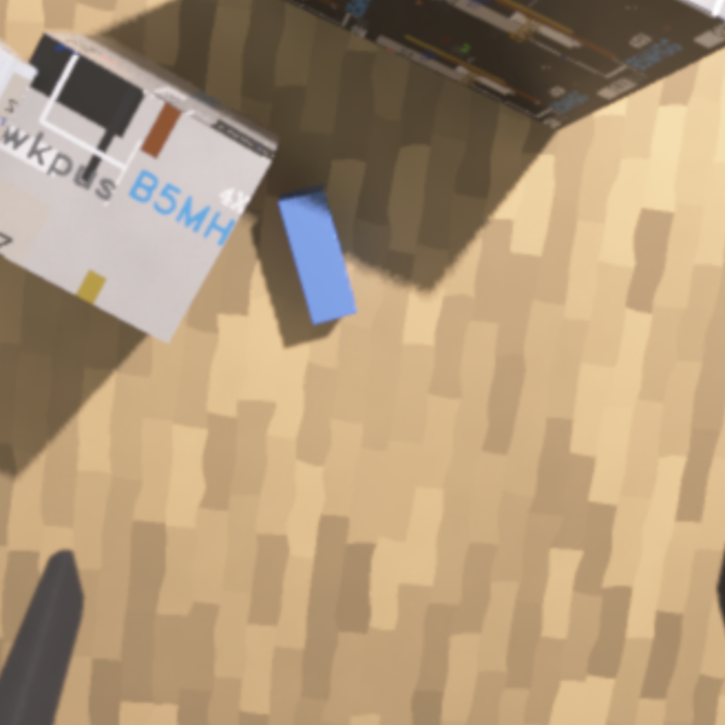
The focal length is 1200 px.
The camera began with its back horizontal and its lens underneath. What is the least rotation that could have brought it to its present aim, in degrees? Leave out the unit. 15
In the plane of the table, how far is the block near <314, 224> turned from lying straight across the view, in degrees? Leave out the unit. 75
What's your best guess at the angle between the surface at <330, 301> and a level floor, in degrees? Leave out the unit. 0
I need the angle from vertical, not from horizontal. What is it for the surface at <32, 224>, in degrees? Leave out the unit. 90
